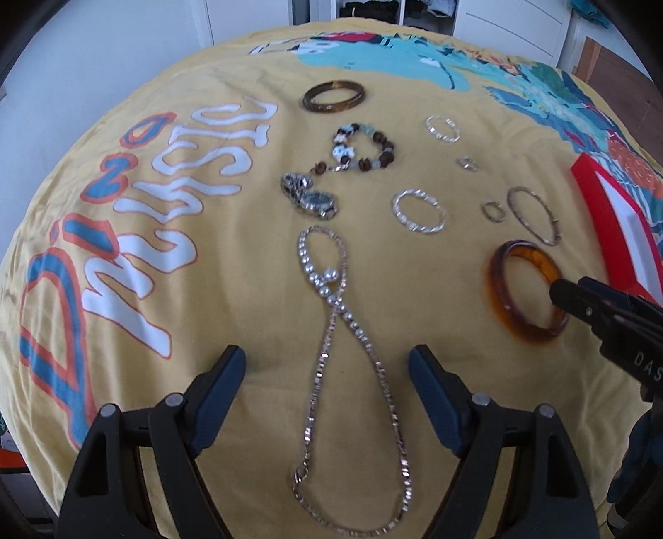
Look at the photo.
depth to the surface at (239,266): 14 centimeters
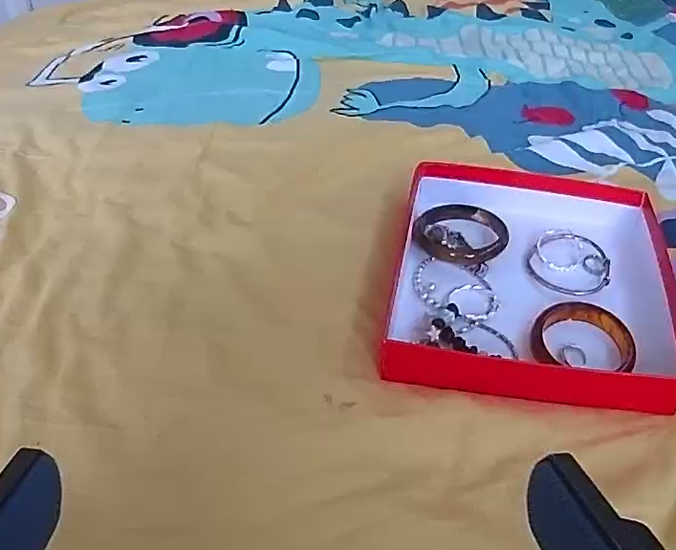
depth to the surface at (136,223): 50 centimeters
